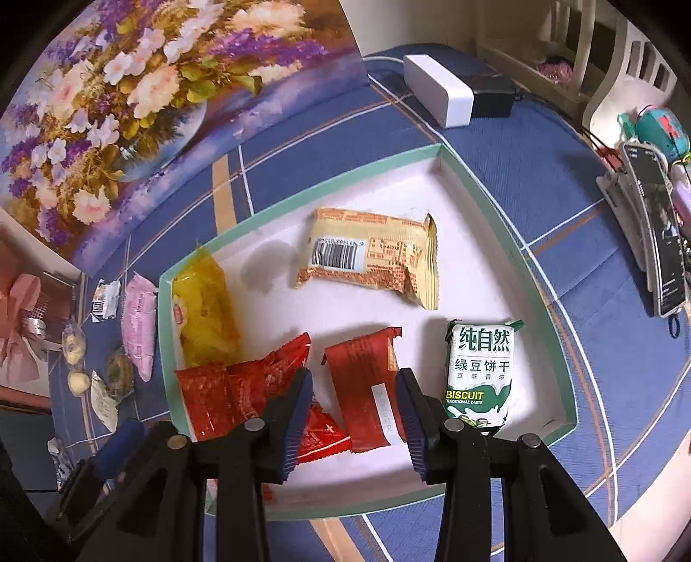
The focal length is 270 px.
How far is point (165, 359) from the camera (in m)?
0.196
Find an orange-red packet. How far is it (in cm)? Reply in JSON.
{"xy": [363, 389], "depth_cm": 14.9}
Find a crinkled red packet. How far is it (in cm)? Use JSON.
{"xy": [259, 376], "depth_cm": 16.9}
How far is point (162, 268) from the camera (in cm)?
26.6
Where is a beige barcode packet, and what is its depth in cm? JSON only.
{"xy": [367, 260], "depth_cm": 15.9}
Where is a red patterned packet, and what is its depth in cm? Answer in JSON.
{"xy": [203, 398], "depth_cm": 17.1}
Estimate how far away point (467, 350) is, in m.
0.142
